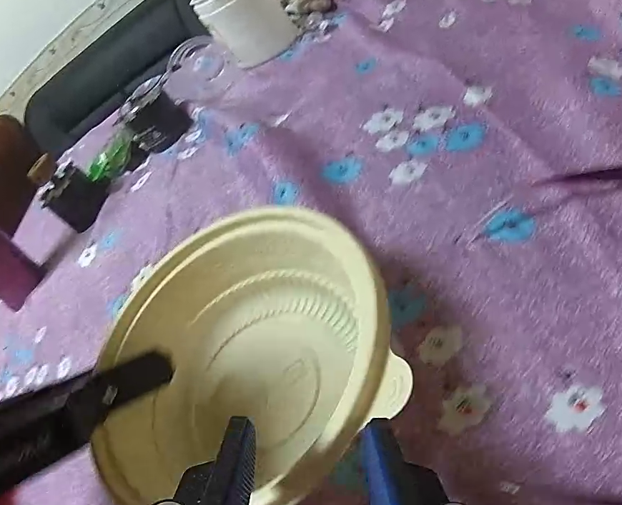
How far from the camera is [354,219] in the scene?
0.802ft

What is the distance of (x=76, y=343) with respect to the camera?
1.041 ft

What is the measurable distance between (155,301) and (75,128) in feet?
5.361

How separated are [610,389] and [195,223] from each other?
28.8 centimetres

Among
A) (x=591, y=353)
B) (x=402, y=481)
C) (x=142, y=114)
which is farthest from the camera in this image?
(x=142, y=114)

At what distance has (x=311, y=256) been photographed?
0.194 meters

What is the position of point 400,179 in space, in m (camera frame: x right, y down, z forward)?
(0.051, -0.043, 0.248)

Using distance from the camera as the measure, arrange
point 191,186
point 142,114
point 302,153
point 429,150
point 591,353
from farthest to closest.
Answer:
point 142,114 → point 191,186 → point 302,153 → point 429,150 → point 591,353

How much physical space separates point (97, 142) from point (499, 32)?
0.605 m

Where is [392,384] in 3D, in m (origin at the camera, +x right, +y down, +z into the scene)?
(0.027, 0.043, 0.137)

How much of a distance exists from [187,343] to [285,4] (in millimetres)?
494

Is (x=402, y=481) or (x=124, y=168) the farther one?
(x=124, y=168)

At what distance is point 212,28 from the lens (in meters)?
0.444

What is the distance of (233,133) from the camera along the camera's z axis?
345 millimetres

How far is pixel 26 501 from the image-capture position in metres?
0.238

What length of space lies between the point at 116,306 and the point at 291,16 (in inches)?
16.76

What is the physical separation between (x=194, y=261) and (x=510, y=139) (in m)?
0.183

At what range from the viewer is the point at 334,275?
0.183 metres

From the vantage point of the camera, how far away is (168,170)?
404 mm

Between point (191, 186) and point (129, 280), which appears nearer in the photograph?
point (129, 280)

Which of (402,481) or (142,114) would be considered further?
(142,114)

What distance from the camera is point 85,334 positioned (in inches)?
12.49

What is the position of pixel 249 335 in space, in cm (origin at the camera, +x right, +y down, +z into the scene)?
(-3.0, 4.0, 21.0)
